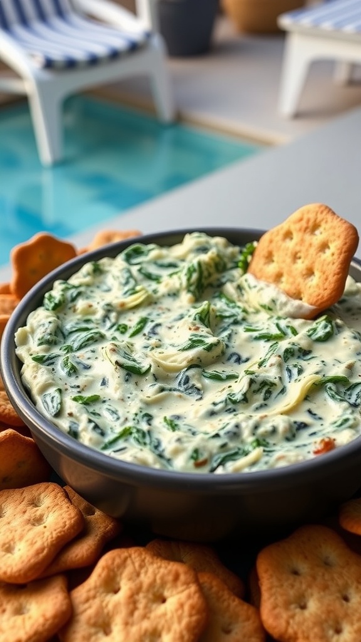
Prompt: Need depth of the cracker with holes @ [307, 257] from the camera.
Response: 60.7 cm or so.

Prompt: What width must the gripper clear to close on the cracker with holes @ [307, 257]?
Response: Approximately 5.0 cm.

